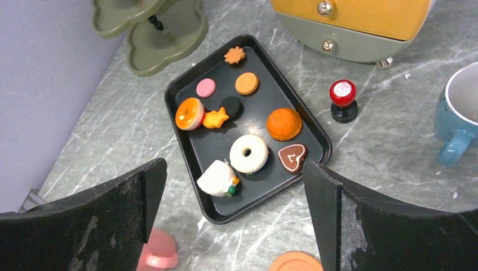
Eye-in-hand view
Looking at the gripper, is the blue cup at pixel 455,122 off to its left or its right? To bring the tool in line with the blue cup at pixel 455,122, nudge it right.
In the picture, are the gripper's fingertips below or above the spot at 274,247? The gripper's fingertips appear above the spot at 274,247 in the picture.
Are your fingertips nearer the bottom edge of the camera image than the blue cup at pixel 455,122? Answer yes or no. Yes.
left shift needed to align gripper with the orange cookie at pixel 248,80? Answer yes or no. No.
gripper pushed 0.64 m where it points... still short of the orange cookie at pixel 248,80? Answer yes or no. No.
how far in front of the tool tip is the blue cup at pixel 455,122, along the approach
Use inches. Along the gripper's pointing direction, the blue cup at pixel 455,122 lies ahead of the fingertips by 4 in.
